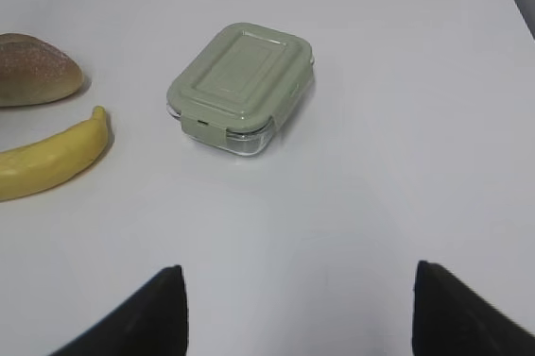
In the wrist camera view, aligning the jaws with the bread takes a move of 24.6 centimetres left and 0.2 centimetres up.
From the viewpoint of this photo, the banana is 39.8 centimetres away.
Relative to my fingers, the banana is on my left.
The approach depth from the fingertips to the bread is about 36.5 centimetres.
